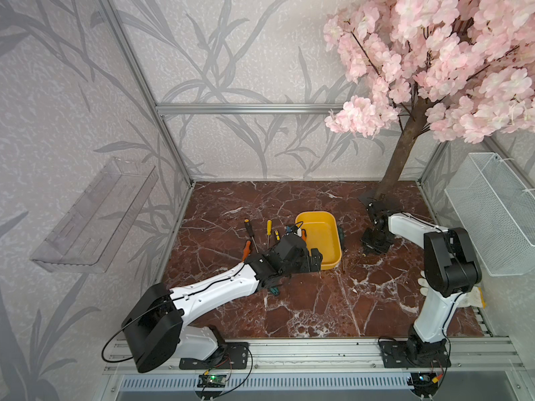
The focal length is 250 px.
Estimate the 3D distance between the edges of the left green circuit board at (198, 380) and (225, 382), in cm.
8.0
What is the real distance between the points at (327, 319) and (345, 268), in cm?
19.9
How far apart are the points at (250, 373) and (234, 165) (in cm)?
85.2
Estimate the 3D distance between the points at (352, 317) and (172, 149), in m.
0.988
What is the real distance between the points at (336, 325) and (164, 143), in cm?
98.8
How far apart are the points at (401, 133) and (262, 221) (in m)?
0.649
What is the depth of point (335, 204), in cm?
113.5
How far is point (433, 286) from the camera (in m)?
0.539
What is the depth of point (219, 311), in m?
0.837
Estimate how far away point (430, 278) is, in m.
0.545
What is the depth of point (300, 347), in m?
0.778
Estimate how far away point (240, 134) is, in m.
1.072
